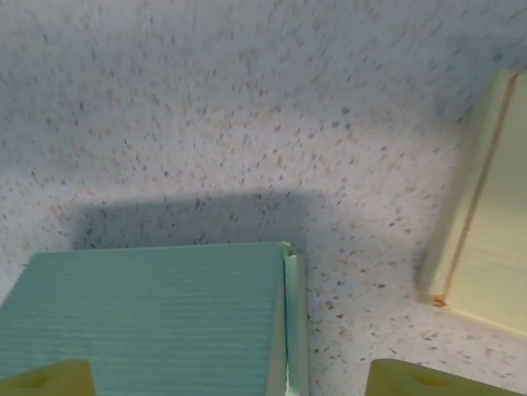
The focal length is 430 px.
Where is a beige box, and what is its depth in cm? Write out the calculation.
Location: (497, 264)
Edges: (494, 78), (494, 324)
Span in the image = 324 - 78 = 246 px
Real span ~ 10.1 cm
Distance = focal length * real span / span in the image = 430 * 10.1 / 246 = 17.7 cm
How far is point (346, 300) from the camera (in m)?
0.225
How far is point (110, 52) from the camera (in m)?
0.284
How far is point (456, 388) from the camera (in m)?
0.074
